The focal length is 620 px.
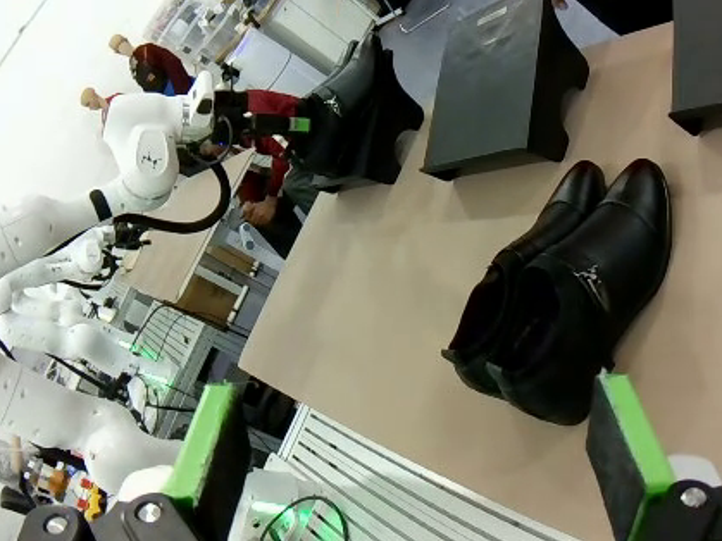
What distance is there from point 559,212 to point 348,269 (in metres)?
0.497

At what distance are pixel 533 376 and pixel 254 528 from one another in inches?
28.27

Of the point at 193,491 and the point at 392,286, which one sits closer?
the point at 193,491

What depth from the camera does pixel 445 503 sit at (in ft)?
2.650

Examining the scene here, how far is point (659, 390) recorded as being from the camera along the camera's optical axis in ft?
1.566

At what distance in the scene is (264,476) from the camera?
109.6 centimetres

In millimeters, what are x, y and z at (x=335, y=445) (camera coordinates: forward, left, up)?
(1090, 48, -313)

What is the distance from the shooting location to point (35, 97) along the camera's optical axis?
4.427 metres

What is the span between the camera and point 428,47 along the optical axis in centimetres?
375.6

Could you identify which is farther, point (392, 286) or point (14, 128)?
point (14, 128)

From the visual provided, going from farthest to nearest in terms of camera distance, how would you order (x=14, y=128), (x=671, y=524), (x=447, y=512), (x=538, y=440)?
(x=14, y=128) > (x=447, y=512) > (x=538, y=440) > (x=671, y=524)

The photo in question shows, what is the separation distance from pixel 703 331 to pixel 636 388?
77 millimetres

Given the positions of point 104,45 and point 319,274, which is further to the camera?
point 104,45

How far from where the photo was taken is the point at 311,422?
119.7cm

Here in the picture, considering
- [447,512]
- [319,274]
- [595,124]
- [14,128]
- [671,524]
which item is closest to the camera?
[671,524]

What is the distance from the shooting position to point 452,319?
75.8cm

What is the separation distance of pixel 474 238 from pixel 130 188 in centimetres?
53.8

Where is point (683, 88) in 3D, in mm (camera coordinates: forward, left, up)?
(510, -299, 166)

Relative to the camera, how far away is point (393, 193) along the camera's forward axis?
3.440 feet

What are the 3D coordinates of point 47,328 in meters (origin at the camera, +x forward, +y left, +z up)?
(2.012, 1.104, -0.216)

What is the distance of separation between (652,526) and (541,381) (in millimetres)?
425

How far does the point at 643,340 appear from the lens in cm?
51.3

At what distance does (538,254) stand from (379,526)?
0.531m
